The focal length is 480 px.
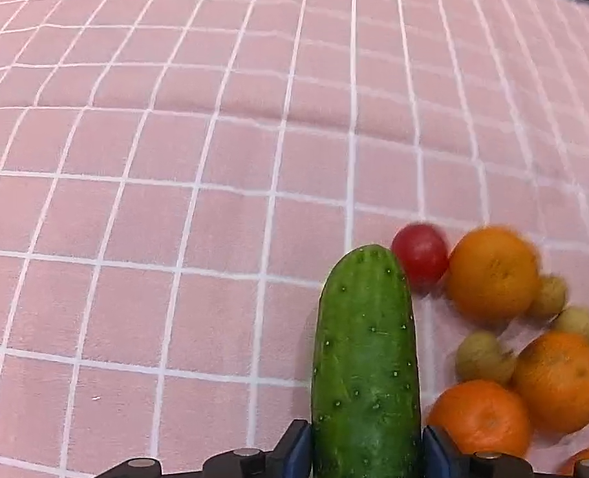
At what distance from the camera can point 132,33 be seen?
293 mm

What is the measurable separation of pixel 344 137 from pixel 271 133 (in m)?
0.040

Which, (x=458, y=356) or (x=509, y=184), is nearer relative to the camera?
(x=458, y=356)

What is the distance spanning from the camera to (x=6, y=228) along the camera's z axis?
0.684 ft

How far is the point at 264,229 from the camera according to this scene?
0.224 metres

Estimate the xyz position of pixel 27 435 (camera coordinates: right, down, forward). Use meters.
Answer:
(-0.112, 0.073, 0.163)

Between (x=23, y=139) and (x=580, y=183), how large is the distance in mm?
342

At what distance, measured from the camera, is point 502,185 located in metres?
0.262

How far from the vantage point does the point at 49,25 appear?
293 mm

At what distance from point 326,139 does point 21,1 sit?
29.0 cm

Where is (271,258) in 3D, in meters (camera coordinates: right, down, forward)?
(-0.010, 0.009, 0.216)

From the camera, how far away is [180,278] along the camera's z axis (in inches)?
8.11

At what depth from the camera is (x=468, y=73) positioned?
31.9 cm

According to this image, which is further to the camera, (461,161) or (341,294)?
(461,161)

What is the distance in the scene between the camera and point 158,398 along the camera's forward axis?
0.178 meters

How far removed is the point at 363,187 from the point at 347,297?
0.105 metres

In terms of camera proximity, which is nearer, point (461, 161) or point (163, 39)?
point (461, 161)

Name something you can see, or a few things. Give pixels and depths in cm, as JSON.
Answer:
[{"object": "red tomato", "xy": [420, 251], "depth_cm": 20.5}, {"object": "pink checked tablecloth", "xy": [144, 114], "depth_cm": 25.3}, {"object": "green cucumber", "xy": [368, 398], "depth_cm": 12.8}]
